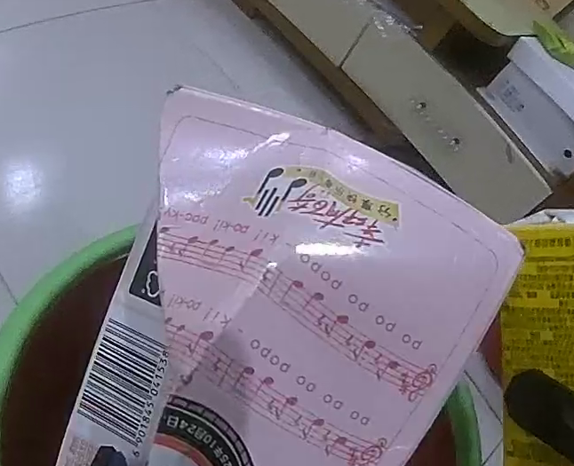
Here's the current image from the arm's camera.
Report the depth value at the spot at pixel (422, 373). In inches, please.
3.7 inches
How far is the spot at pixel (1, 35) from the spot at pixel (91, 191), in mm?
434 millimetres
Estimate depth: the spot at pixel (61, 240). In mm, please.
745 millimetres
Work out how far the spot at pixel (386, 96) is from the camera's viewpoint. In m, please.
1.068 metres
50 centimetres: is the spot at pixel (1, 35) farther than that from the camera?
yes
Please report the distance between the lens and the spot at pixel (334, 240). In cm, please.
9.7 centimetres
